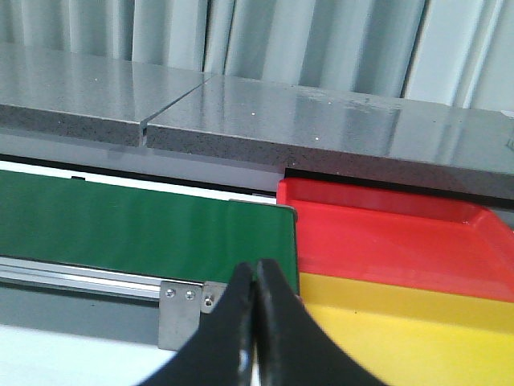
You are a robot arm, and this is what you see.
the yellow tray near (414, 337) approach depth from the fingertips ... 21cm
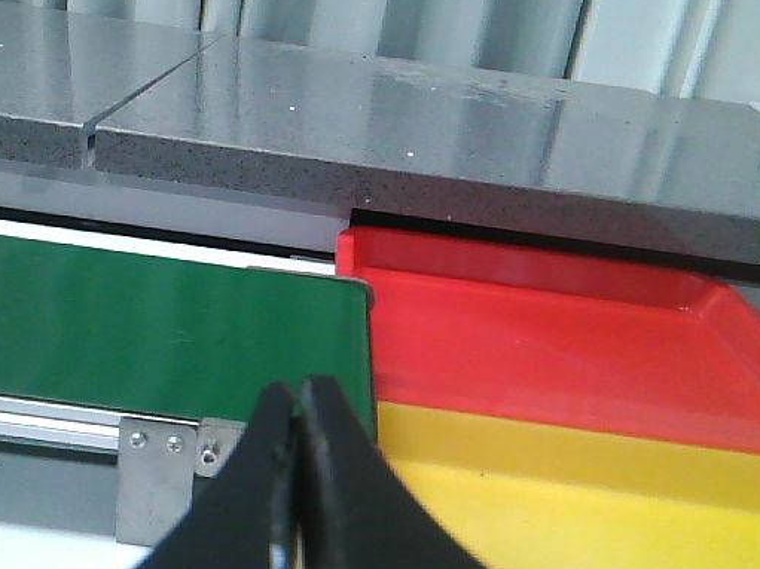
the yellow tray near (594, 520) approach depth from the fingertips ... 21cm
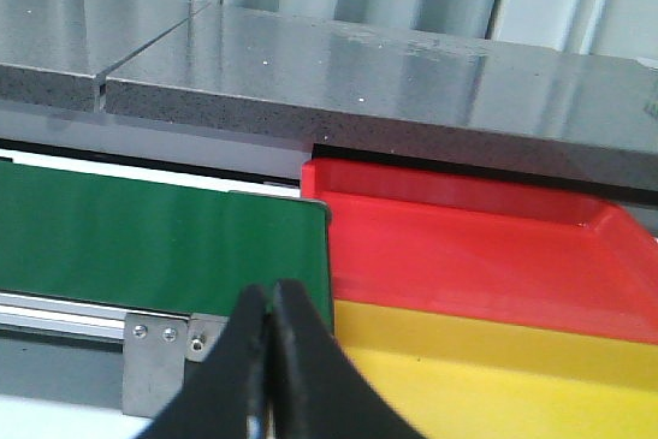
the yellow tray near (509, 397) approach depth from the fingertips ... 20cm
